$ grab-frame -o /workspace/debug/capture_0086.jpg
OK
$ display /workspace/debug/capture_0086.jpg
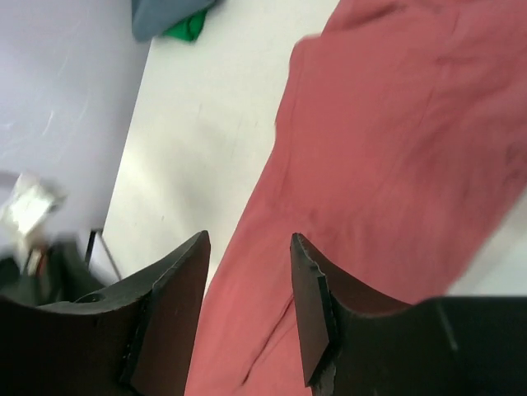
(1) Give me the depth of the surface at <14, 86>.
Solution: About 59.1 cm.
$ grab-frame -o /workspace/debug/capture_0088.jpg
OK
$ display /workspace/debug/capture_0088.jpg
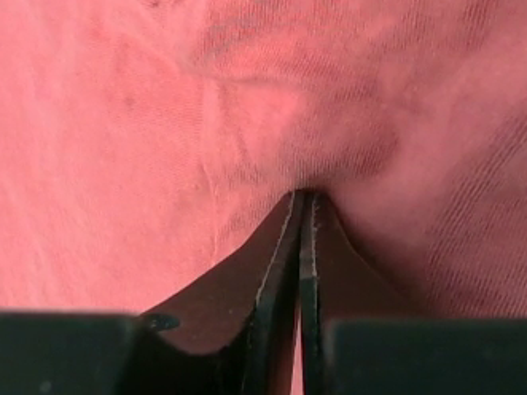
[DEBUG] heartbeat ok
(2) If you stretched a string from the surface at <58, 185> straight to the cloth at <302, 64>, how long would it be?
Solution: About 11.4 cm.
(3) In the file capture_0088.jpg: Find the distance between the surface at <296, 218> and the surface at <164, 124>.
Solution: About 5.7 cm.
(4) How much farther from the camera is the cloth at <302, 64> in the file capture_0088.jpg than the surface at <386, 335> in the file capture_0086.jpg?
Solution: 8.5 cm.
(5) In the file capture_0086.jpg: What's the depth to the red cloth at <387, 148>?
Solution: About 27.1 cm.
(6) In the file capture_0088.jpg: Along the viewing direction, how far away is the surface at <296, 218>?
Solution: About 12.6 cm.
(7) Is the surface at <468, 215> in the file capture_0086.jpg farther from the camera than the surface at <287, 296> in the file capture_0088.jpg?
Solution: Yes.
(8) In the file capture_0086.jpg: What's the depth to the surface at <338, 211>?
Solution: About 30.4 cm.
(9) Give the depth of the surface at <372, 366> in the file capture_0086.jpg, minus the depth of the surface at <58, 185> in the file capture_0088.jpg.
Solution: -16.0 cm.
